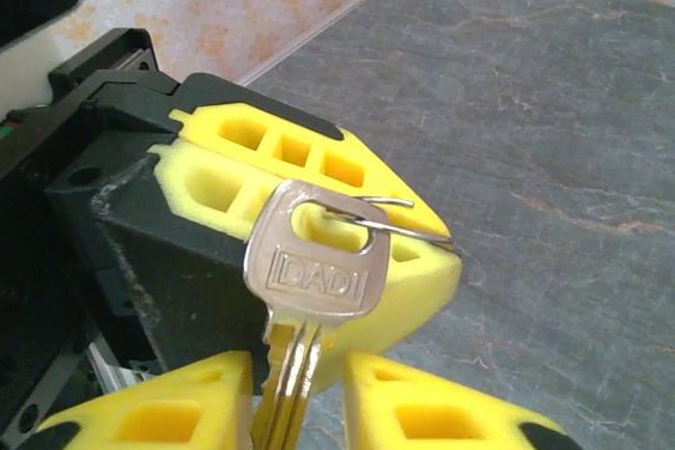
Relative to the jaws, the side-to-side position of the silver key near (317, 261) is 0.3 cm right.
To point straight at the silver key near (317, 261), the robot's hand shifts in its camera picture up.
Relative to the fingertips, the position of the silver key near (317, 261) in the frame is higher.
